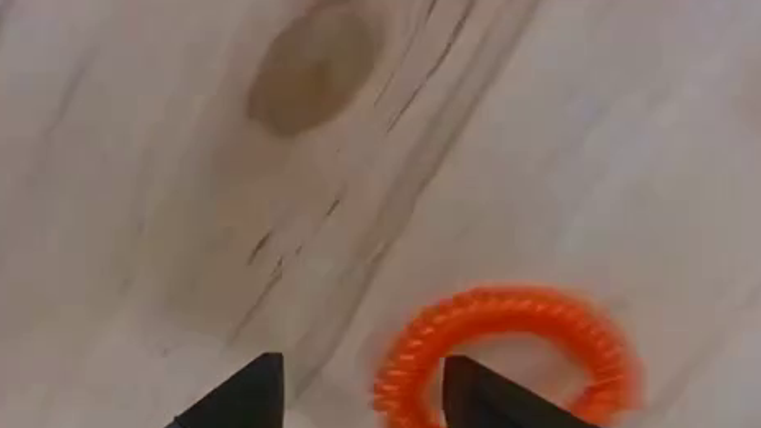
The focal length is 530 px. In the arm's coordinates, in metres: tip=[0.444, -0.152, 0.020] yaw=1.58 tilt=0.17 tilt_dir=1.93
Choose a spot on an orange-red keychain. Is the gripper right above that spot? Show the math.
Orange-red keychain: at (407, 420)
Spot straight below the gripper: (364, 365)
Gap right in the picture ≈ 0.010 m
Gap up in the picture ≈ -0.013 m
Picture right, in the arm's axes = (cos(yaw), sin(yaw)) = (cos(1.58), sin(1.58)) = (-0.009, 1.000)
Picture up, in the arm's axes = (-sin(yaw), cos(yaw)) = (-1.000, -0.009)
Move = gap right × picture right + gap up × picture up = 0.010 × (-0.009, 1.000) + (-0.013) × (-1.000, -0.009) = (0.013, 0.010) m
Goal = tip + move = (0.444, -0.152) + (0.013, 0.010) = (0.457, -0.142) m
Distance to move = √(0.013² + 0.010²) = 0.016 m
Lined up (within 0.02 m)? 0.016 < 0.02, so yes
